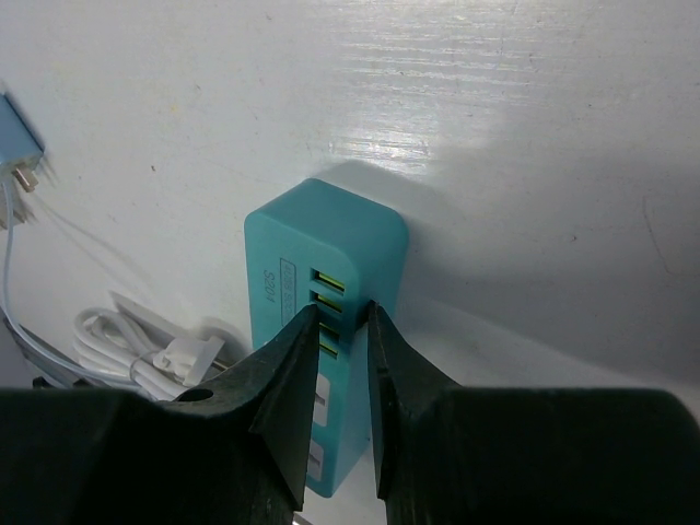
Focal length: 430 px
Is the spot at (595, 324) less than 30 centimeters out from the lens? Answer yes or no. Yes.
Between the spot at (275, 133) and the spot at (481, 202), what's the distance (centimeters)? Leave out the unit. 8.2
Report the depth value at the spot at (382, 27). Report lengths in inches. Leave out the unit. 4.7
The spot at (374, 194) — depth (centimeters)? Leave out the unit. 15.0
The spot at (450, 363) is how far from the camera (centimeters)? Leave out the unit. 16.8
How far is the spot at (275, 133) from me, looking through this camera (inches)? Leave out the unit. 6.4
